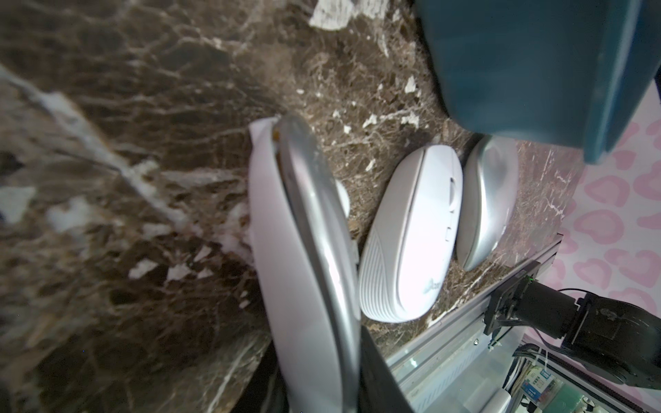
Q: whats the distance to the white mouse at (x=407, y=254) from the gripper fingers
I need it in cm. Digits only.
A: 5.2
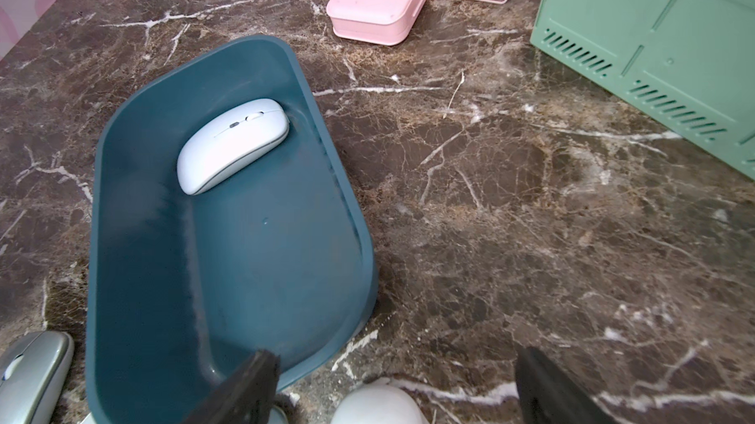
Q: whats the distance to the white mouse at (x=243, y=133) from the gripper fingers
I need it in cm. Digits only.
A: 23.0
